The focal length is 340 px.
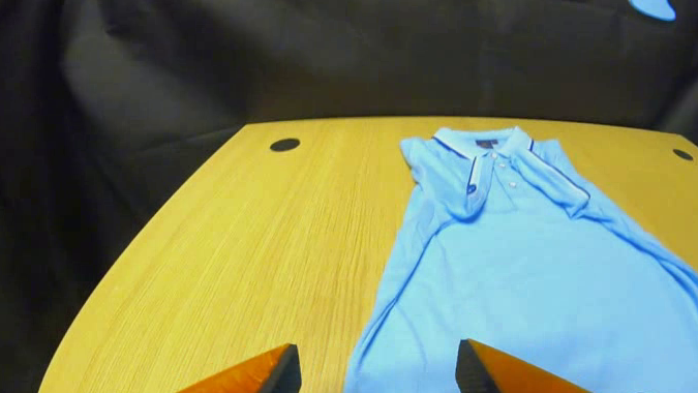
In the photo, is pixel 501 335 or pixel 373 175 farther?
pixel 373 175

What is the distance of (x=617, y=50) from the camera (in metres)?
0.425

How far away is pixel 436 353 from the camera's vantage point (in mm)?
209

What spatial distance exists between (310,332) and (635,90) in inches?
30.46

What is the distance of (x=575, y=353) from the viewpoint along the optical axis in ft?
0.585

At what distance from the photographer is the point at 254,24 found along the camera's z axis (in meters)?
0.518

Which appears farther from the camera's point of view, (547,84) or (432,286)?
(547,84)

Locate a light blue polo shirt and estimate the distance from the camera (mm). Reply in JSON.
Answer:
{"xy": [534, 279], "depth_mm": 250}

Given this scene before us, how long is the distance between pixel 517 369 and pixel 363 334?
14.7 centimetres

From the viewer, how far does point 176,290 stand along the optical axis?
0.289 meters

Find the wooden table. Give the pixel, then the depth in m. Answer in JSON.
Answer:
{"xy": [213, 269], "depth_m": 0.312}

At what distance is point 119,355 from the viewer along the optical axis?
0.709 ft

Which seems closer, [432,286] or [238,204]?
[432,286]

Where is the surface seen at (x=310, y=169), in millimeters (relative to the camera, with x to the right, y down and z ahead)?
(-56, -45, 473)

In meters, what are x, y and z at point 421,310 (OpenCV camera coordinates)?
(0.057, 0.104, 0.245)

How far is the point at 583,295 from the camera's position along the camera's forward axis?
8.76 inches

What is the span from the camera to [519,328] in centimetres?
21.3

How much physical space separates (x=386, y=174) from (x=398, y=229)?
0.403ft

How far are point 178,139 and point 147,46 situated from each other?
0.247 m
